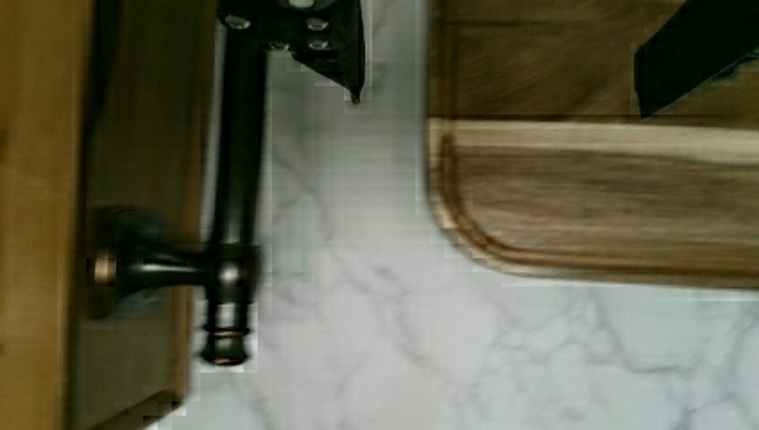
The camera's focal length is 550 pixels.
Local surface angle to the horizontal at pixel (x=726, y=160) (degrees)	1
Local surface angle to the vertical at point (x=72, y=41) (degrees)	88
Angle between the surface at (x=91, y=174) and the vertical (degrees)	6
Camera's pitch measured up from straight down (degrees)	5
